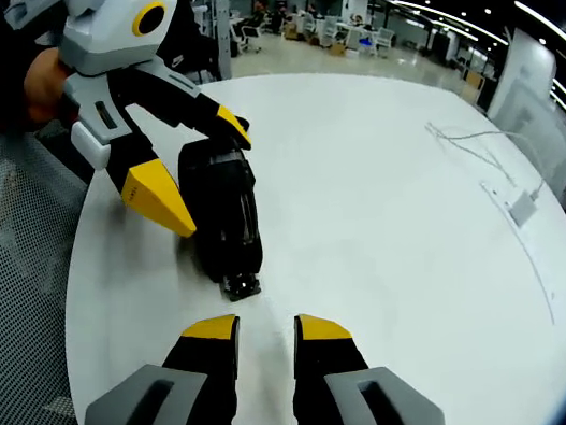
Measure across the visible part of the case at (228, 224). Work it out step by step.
Real size ≈ 11.7 cm
Edges: (204, 138), (249, 296)
Size in the image = √((249 - 204)² + (296 - 138)²) = 164 px
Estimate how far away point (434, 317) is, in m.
0.133
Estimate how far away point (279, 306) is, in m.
0.154
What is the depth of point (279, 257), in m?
0.181
